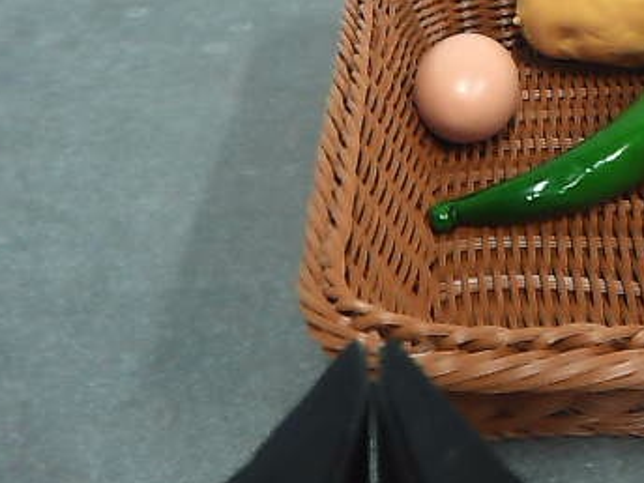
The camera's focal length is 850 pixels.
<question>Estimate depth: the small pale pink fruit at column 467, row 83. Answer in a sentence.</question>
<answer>It's about 0.33 m away.</answer>
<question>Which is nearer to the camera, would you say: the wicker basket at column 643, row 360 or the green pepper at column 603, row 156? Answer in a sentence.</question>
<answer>The wicker basket sits closer.</answer>
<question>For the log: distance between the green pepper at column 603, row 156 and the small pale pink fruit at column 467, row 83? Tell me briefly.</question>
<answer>Around 0.06 m.</answer>
